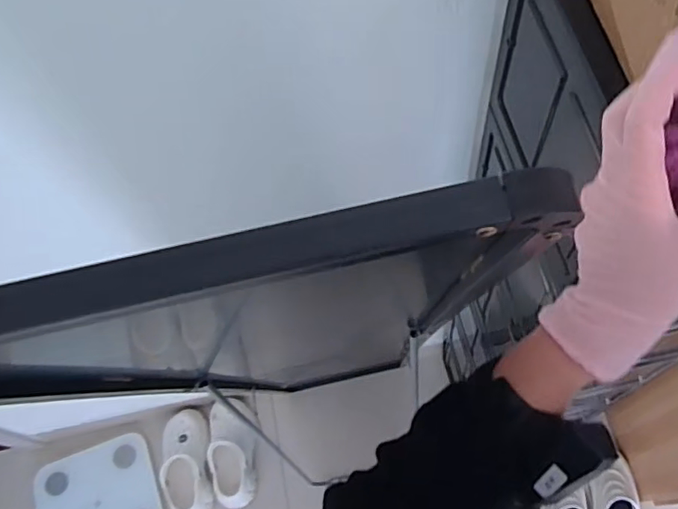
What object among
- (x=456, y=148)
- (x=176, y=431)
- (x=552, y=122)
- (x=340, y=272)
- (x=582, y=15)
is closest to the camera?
(x=582, y=15)

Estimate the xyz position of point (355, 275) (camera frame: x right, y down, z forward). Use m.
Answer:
(0.035, 0.044, 1.184)

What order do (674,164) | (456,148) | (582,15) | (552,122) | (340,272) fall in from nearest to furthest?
(674,164), (582,15), (552,122), (456,148), (340,272)

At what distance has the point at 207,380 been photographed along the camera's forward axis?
0.751 meters

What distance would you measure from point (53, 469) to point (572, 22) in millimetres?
1488

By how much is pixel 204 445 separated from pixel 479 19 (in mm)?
1131

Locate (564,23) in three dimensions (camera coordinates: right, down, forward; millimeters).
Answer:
(176, -178, 457)

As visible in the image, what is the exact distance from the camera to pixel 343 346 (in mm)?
1215

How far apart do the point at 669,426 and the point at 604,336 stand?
3.260 feet

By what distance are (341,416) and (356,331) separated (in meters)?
0.413

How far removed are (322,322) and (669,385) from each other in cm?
69.9

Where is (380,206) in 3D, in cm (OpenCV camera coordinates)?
(1.4, -1.6, 19.9)

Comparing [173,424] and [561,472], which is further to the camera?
[173,424]

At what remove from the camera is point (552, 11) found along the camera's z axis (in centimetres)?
46.9

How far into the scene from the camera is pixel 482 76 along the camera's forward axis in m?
0.667

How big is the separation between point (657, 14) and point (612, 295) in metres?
0.178

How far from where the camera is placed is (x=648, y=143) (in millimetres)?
300

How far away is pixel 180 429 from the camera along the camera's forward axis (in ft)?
4.657

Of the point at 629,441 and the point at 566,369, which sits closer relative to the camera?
the point at 566,369

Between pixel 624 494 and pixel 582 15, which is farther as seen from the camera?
pixel 624 494

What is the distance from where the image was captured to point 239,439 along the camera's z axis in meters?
1.424

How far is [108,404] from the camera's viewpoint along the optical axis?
4.801ft

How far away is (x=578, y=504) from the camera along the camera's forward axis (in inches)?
48.75
